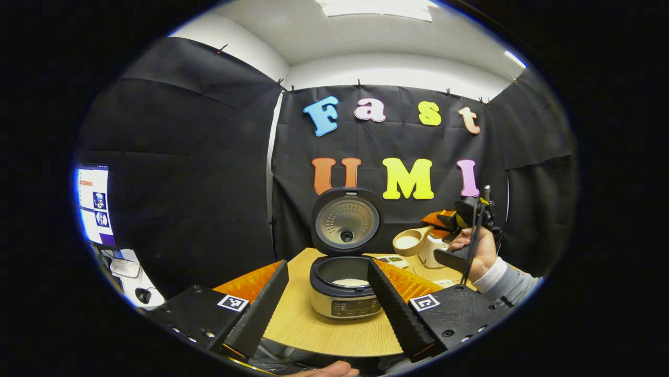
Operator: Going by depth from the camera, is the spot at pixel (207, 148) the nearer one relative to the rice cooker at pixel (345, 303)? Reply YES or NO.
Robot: NO
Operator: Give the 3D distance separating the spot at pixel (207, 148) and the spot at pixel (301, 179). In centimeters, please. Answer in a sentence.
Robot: The distance separating the spot at pixel (207, 148) and the spot at pixel (301, 179) is roughly 62.0cm.
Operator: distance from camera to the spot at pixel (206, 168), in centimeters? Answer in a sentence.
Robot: The depth of the spot at pixel (206, 168) is 64.4cm.
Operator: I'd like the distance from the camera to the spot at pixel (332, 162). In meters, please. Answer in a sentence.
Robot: The depth of the spot at pixel (332, 162) is 1.046m.
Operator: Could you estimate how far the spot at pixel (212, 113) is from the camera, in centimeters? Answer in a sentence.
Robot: From the viewpoint of this photo, the spot at pixel (212, 113) is 60.6cm away.
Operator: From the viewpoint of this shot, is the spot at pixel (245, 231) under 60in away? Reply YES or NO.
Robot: YES
